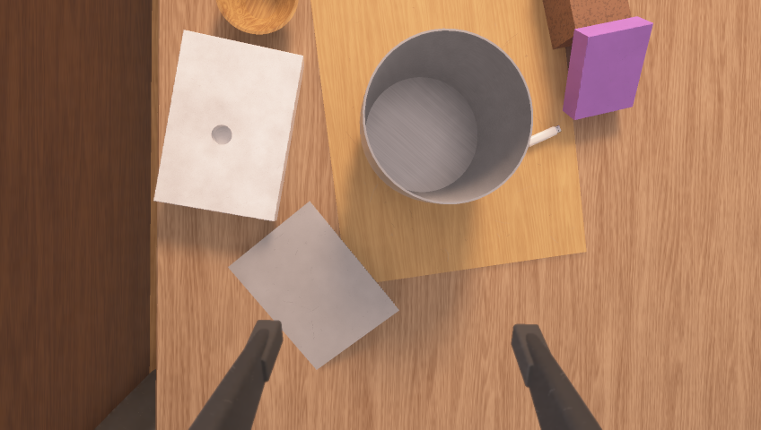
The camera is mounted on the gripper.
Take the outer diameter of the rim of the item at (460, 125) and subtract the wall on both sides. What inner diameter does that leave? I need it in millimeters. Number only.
153

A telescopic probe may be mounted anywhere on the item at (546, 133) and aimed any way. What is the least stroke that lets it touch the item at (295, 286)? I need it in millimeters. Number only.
239

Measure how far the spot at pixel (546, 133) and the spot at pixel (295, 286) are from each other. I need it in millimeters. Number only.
339

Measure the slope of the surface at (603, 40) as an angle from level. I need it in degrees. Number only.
36

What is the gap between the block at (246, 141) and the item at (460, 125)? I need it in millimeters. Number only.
71

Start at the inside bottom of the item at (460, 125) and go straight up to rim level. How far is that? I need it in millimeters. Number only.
117

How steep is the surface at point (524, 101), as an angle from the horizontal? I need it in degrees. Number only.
89

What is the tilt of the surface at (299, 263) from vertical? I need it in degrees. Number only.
75

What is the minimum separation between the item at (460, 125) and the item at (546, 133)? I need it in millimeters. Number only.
56

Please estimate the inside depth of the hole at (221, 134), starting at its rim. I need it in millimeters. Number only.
13

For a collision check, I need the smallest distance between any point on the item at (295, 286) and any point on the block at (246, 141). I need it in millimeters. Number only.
7

